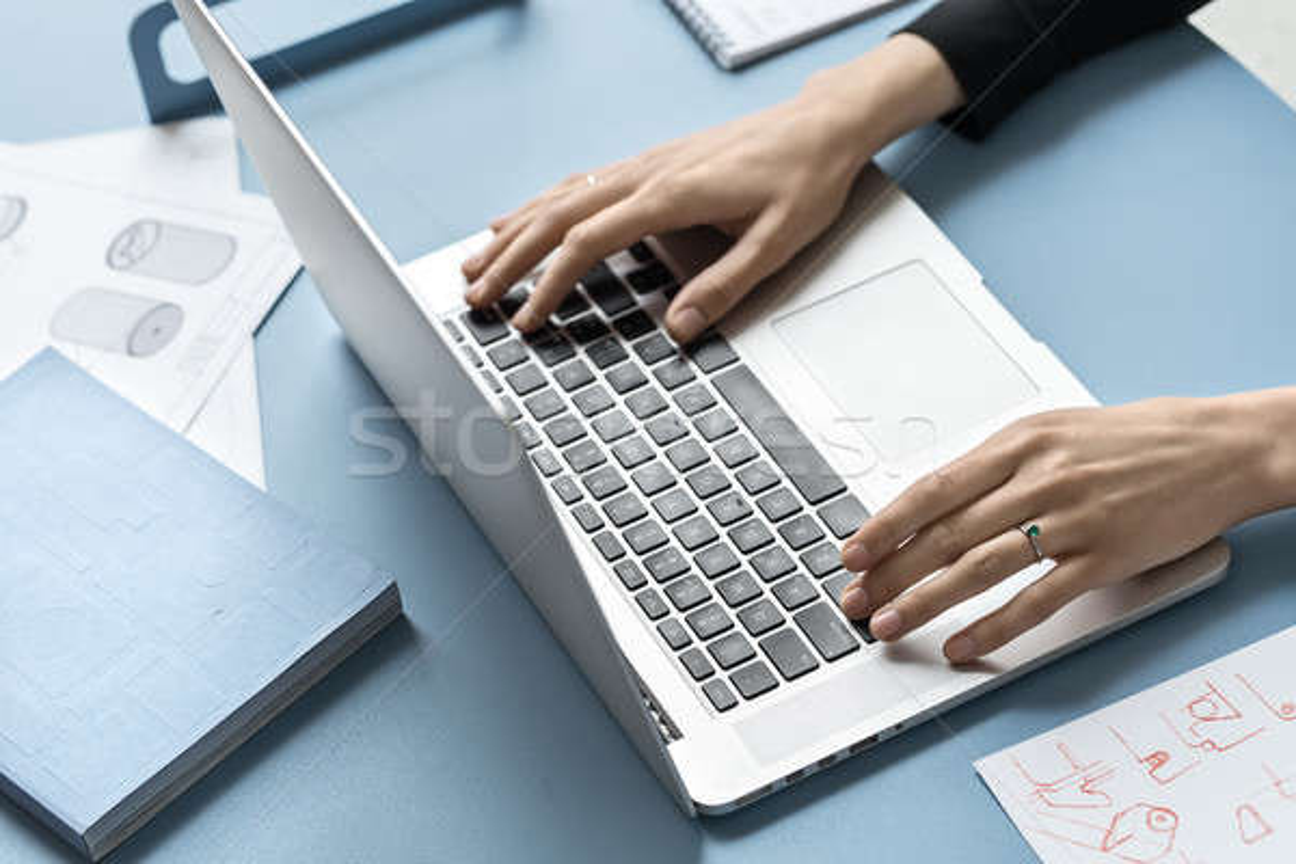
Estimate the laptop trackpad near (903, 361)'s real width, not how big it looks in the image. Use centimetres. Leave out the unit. 8.5
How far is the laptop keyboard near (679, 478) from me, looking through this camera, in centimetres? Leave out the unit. 106.3
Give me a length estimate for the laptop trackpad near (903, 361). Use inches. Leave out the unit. 4.8
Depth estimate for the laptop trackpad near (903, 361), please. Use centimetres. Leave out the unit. 110.2
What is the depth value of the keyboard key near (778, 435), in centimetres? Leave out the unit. 107.6
